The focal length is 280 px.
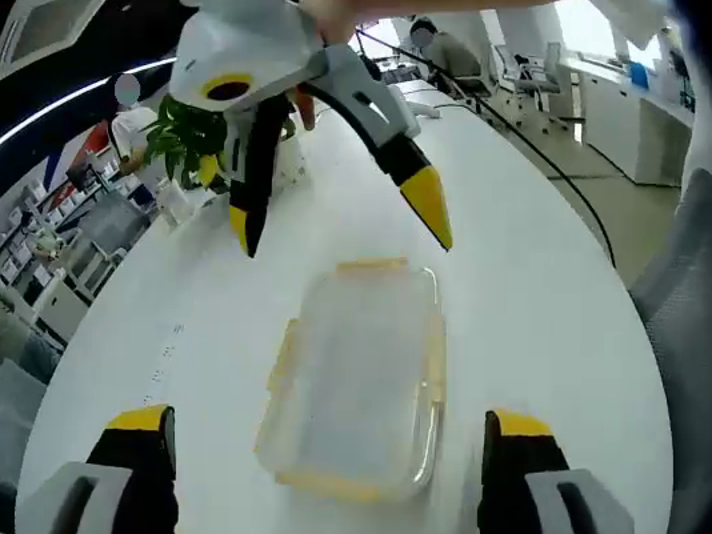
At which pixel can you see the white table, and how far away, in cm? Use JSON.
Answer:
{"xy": [536, 286], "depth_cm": 25.9}

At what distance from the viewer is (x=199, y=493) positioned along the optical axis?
183 mm

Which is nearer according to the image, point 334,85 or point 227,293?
point 334,85

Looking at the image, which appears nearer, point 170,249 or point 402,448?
point 402,448

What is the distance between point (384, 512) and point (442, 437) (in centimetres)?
7.6

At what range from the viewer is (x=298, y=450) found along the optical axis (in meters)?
0.21

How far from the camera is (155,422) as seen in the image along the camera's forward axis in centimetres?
7.0

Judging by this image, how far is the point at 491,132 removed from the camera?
57.4cm

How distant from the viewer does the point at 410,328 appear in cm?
27.6

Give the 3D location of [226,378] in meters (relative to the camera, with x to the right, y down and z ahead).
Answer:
(-0.153, 0.132, 0.289)

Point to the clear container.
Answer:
(355, 377)

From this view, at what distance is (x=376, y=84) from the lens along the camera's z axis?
140 millimetres

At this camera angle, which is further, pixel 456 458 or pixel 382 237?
pixel 382 237

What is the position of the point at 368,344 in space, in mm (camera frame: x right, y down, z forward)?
(13, 78, 277)

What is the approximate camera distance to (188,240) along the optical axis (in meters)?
0.64

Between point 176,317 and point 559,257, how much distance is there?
1.891 feet

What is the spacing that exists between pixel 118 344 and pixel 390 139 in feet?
2.03

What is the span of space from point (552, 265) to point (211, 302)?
48.4 cm

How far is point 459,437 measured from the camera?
0.18 m
